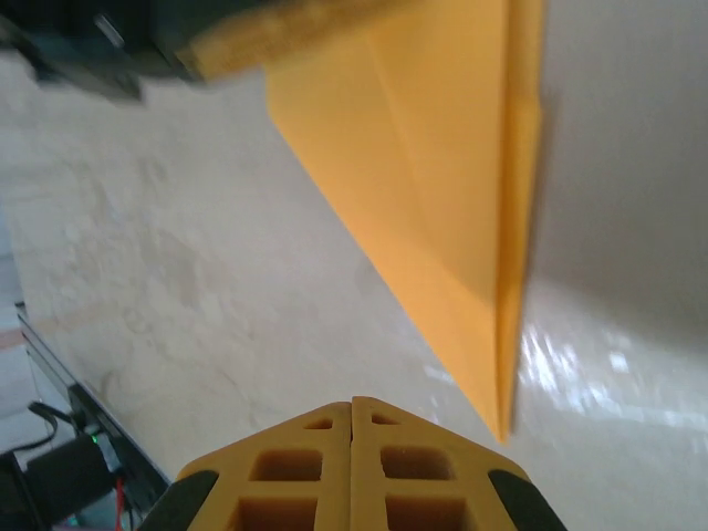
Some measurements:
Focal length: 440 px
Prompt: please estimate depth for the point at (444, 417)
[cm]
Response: That's 14.6 cm.

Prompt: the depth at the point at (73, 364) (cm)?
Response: It's roughly 47.4 cm from the lens.

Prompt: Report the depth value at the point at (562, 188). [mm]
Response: Close to 104 mm.

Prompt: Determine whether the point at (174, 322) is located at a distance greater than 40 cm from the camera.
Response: no

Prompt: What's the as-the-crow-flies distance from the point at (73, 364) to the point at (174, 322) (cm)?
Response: It's about 29.3 cm.

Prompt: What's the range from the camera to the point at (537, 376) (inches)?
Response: Somewhere near 4.7 in.

